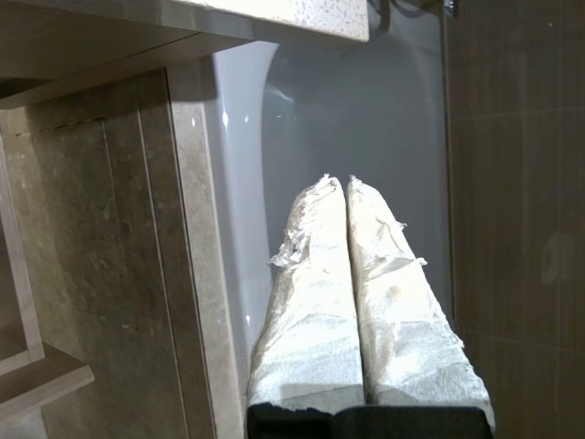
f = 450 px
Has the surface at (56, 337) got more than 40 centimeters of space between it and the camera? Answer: yep
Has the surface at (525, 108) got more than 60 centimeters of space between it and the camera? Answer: yep
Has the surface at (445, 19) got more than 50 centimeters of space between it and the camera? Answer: yep
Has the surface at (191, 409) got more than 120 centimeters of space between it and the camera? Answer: nope
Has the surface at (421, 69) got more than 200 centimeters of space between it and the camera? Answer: nope
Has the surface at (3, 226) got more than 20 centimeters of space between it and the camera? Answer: yep
